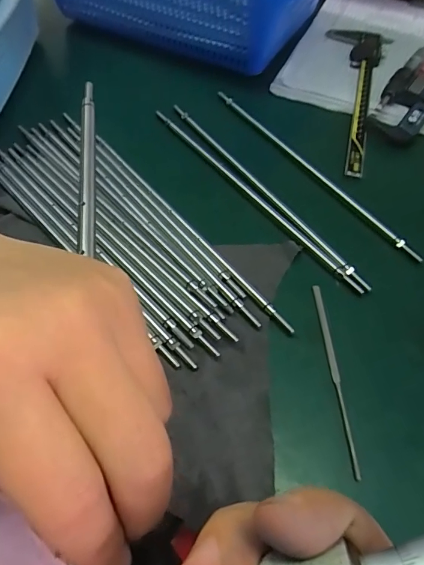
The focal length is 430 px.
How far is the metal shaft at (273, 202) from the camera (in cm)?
38.1
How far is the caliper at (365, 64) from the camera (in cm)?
47.7
